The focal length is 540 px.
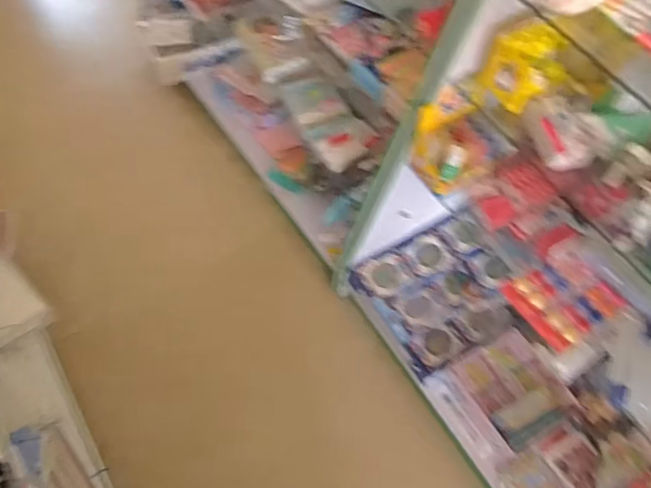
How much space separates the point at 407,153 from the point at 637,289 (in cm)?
48.7

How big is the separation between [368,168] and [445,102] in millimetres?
382

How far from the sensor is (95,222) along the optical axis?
157.6 cm

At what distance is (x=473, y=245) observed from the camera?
4.780ft

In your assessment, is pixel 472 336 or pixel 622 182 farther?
pixel 472 336

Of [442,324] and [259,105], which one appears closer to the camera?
[442,324]

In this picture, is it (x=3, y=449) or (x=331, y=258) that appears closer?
(x=3, y=449)

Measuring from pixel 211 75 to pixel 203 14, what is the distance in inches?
7.03

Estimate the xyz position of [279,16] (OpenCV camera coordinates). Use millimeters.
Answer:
(-135, -628, 1579)

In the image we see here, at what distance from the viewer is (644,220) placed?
2.728 ft

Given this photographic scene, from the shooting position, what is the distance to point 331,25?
1.315m

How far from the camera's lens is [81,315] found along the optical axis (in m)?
1.536

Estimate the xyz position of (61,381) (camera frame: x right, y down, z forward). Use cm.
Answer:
(-65.8, 34.2, 125.4)

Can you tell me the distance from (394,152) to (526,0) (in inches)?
14.97

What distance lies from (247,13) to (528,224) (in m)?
1.082

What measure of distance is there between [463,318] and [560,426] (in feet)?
1.114

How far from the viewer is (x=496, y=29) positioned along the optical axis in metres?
0.944

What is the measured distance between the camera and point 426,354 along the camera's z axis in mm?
1341

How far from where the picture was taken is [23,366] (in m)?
1.219

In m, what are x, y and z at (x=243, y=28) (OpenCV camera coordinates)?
(-0.241, -0.609, 1.607)

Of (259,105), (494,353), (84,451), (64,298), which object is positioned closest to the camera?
(84,451)

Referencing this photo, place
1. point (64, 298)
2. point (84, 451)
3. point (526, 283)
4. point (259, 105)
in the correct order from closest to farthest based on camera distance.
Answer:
point (526, 283) < point (84, 451) < point (64, 298) < point (259, 105)

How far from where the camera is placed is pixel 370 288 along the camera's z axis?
141.6 cm
